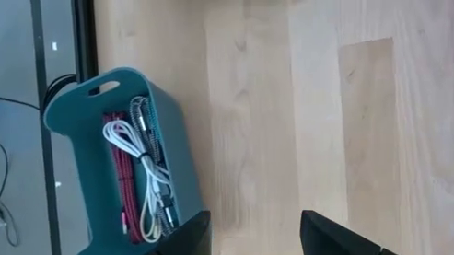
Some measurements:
In this image, how far are the gripper's fingertips from the small teal bin at [75, 110]? Give it in meters. Format: JSON
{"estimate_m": 0.307}
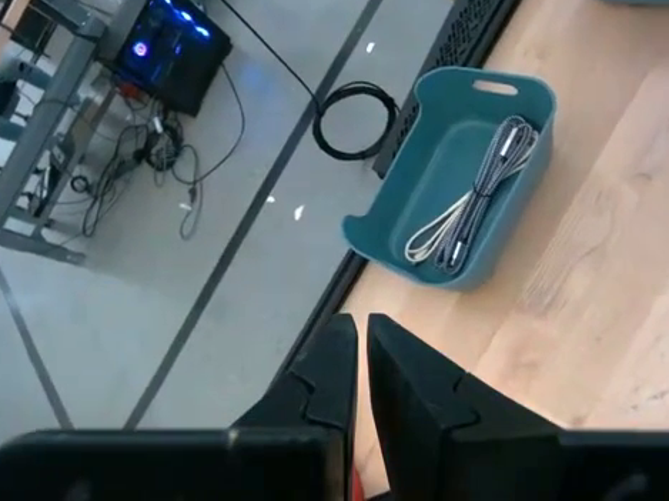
In this image, how far are the gripper's fingertips from the small teal plastic bin at [431, 174]? Give it in meters. Format: JSON
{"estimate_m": 0.429}
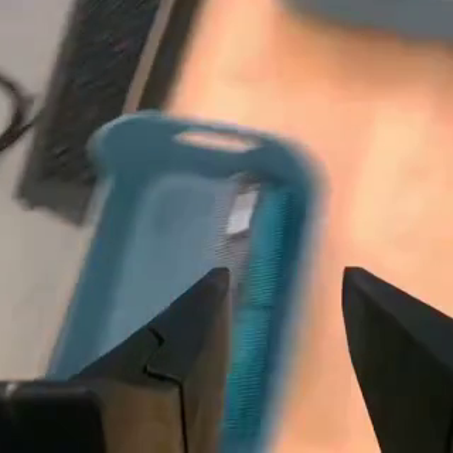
In this image, how far are the gripper's fingertips from the small teal bin at [371, 4]? Give it in meters. Format: JSON
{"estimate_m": 0.285}
